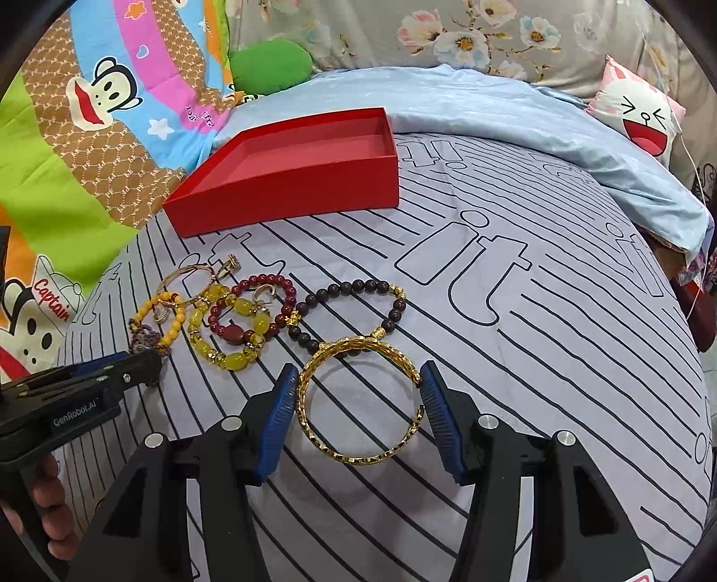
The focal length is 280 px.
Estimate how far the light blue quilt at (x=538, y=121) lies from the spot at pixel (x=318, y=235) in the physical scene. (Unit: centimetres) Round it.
Roughly 50 cm.
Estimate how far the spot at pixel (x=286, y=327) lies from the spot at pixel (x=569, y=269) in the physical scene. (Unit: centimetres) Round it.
Roughly 21 cm.
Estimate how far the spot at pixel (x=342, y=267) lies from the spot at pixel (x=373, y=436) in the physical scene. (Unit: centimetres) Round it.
Roughly 12 cm.
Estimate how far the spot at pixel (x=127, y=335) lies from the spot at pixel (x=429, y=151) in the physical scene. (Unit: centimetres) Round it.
Roughly 40 cm.
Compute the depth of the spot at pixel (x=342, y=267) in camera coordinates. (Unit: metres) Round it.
It's about 0.20 m away.
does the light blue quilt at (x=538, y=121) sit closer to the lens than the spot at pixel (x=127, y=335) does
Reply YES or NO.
NO
